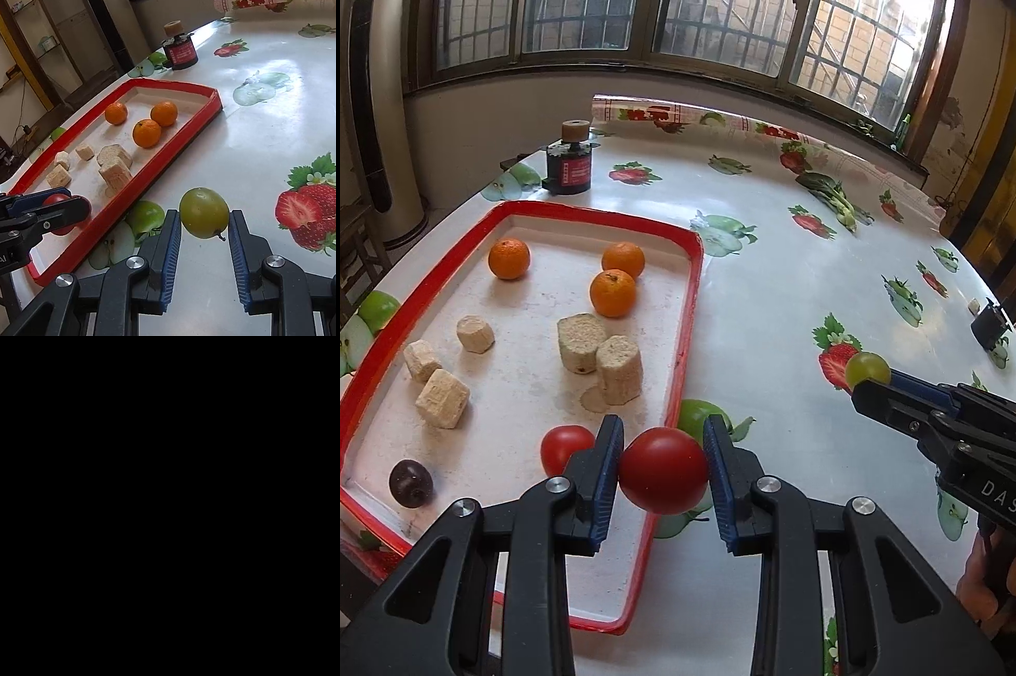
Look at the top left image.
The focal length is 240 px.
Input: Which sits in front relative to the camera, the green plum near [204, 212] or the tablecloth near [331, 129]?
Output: the green plum
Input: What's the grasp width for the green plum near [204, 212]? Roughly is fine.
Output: approx. 26 millimeters
